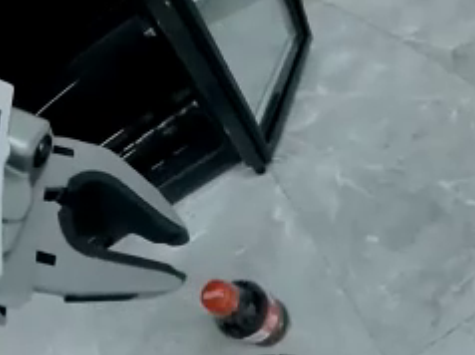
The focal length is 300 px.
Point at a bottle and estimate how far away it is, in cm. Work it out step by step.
Location: (242, 314)
Endpoints: (226, 333), (262, 287)
Span in pixels = √((262 − 226)² + (333 − 287)²) = 58 px
Actual span ≈ 6.1 cm
Distance = focal length × actual span ÷ span in pixels = 300 × 6.1 ÷ 58 = 31.6 cm
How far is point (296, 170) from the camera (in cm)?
51.5
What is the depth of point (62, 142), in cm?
16.9
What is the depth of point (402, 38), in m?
0.615
